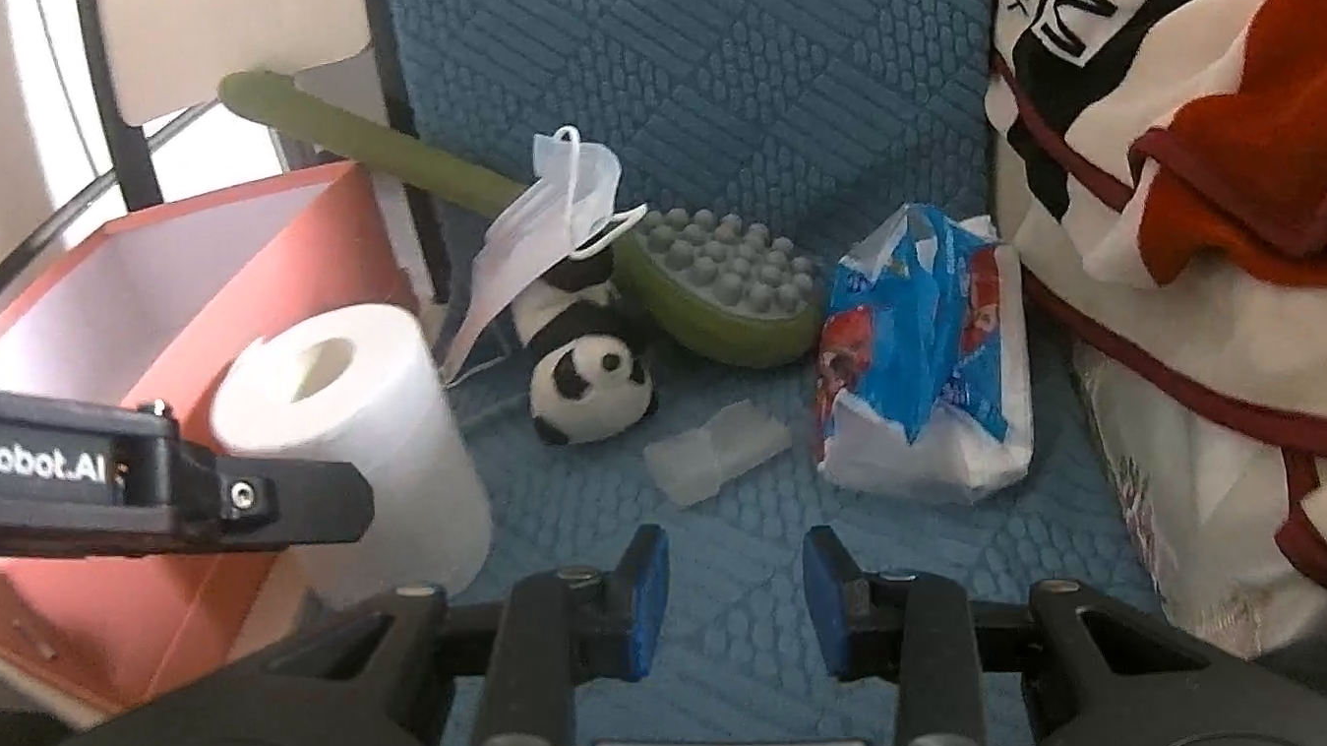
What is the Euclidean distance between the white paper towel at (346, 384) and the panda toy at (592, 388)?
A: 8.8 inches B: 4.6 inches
B
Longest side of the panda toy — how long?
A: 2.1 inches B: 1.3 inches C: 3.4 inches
C
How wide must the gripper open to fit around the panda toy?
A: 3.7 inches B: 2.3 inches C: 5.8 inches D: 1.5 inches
B
